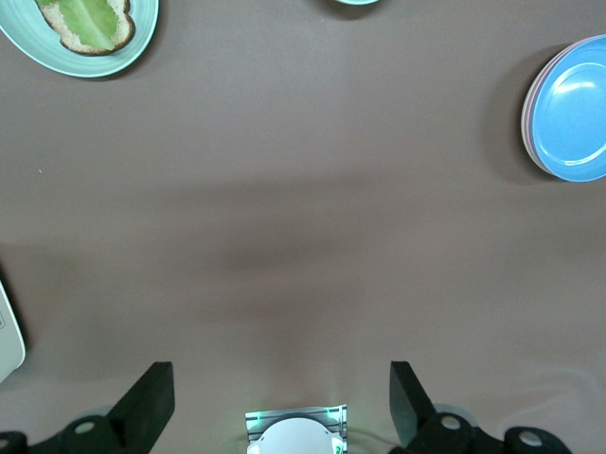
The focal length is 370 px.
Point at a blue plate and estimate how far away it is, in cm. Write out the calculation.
Position in the image: (571, 110)
Edges: (568, 53), (568, 180)
Size in the image = 180 - 53 = 127 px
Actual size ≈ 18.4 cm
Depth = focal length · actual size / size in the image = 370 · 18.4 / 127 = 53.6 cm
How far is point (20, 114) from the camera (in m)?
0.49
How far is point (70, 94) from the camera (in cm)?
48.7
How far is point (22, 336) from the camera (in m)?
0.60
